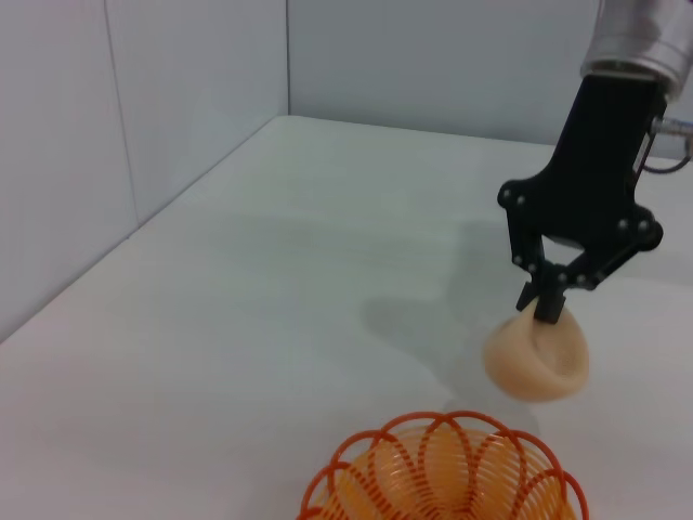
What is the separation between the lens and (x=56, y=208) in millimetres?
492

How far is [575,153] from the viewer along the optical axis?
364 mm

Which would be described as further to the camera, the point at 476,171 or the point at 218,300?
the point at 476,171

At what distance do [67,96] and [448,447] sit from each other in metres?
0.356

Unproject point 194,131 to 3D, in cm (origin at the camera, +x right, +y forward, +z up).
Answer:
(-14.5, 66.5, 13.2)

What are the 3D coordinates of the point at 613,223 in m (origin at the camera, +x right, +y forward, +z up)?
(0.147, 0.356, 0.021)

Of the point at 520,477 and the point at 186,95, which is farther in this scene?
the point at 186,95

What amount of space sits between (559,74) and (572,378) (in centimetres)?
51.6

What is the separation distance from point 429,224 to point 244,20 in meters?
0.299

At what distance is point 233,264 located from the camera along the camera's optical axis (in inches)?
22.44

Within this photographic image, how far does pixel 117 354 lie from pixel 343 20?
0.527 metres

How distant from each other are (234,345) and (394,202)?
275 millimetres

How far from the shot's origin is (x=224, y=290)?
1.758 feet

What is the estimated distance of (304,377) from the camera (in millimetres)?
451

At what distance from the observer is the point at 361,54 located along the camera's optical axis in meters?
0.829

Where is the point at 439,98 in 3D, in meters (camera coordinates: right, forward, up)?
(0.126, 0.837, 0.209)

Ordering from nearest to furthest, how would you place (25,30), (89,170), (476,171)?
(25,30) → (89,170) → (476,171)

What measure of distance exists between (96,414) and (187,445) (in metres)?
0.065

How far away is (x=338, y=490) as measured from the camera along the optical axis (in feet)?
1.057

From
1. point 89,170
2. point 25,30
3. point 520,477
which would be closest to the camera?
point 520,477

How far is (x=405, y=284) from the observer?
0.554 m

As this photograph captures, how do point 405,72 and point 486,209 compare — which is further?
point 405,72

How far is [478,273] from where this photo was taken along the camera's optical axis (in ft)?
1.882
